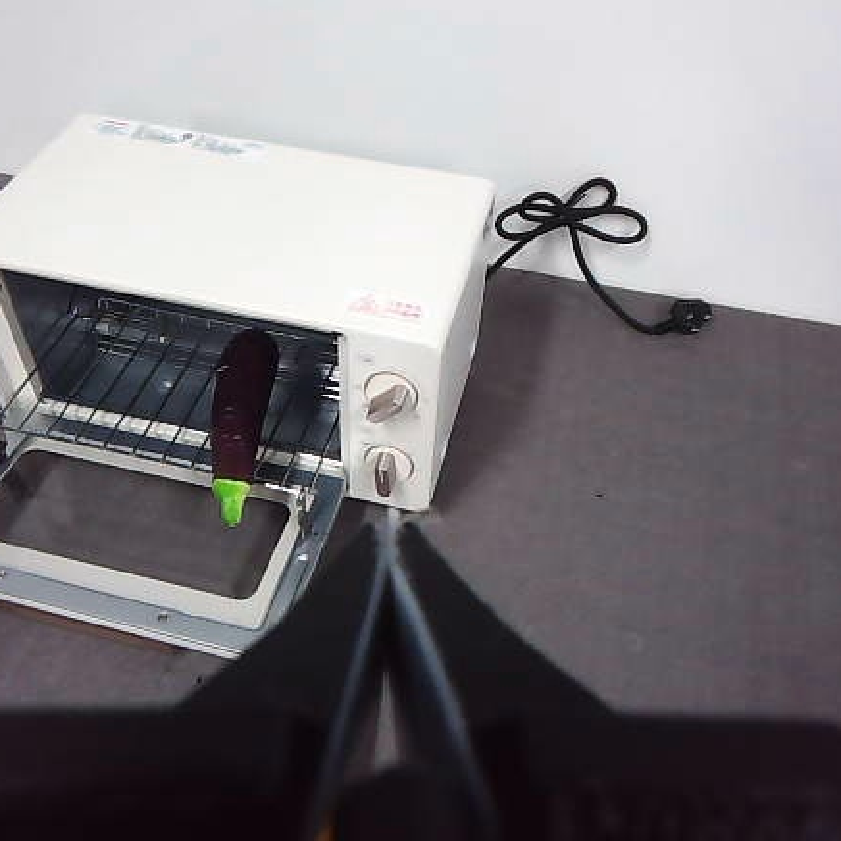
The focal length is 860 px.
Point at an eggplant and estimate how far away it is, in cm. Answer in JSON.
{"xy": [241, 407], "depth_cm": 63.0}
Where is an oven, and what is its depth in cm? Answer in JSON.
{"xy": [241, 204], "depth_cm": 65.8}
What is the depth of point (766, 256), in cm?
87.8
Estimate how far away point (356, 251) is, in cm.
61.9
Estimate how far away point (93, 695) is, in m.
0.59
